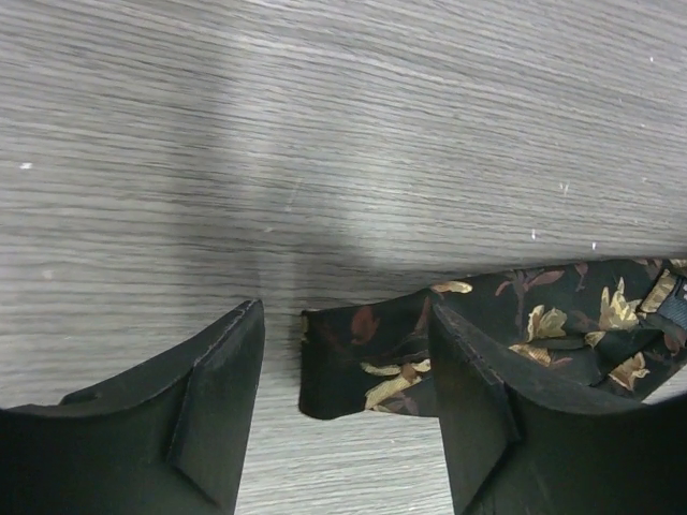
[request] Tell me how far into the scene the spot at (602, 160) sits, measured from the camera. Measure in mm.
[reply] About 189mm.
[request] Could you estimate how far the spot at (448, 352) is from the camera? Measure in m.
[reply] The depth is 0.118m.
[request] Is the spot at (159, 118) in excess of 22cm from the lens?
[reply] No
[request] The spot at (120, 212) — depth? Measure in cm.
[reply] Approximately 13.5cm.
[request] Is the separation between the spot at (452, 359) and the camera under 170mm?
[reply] Yes
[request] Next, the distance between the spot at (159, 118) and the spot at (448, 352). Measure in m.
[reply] They're about 0.102m apart.
